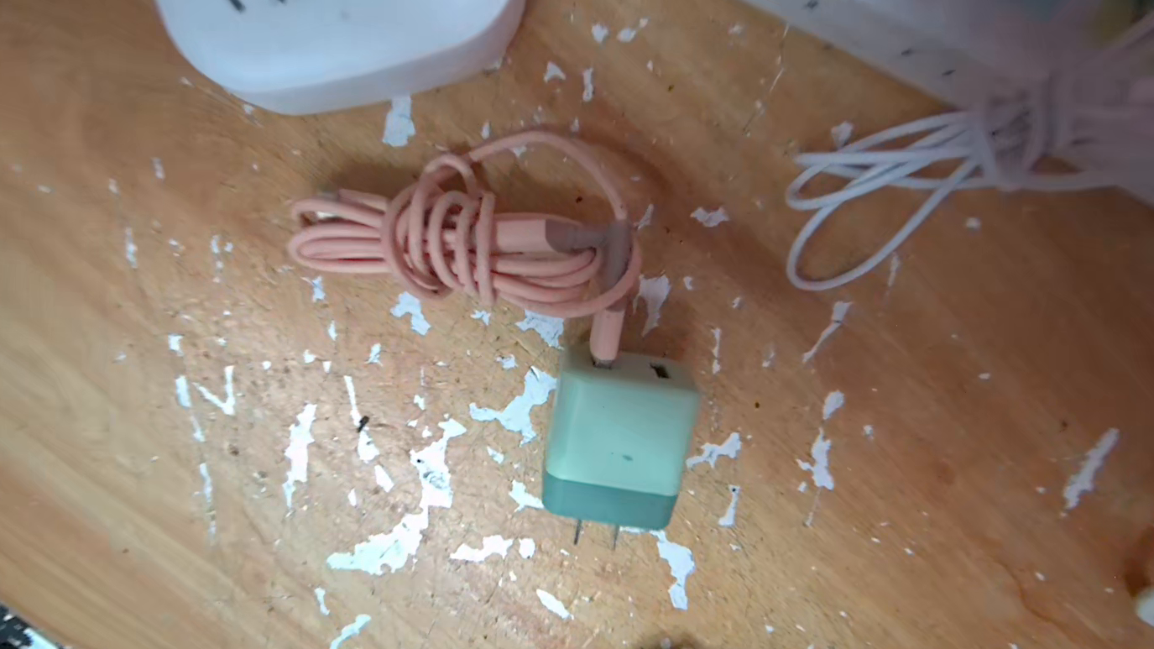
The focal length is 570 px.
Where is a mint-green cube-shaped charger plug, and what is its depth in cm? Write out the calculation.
Pixel: (625, 407)
Opposite edges: (550, 425), (687, 451)
Apparent span = √((687 − 550)² + (451 − 425)²) = 139 px
Real span ≈ 4.1 cm
Depth = focal length × real span ÷ apparent span = 570 × 4.1 ÷ 139 = 16.8 cm
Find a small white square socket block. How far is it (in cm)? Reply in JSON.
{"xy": [317, 26], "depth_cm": 14.5}
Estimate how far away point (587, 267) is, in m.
0.161
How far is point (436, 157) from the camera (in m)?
0.172
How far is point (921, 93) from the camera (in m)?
0.170
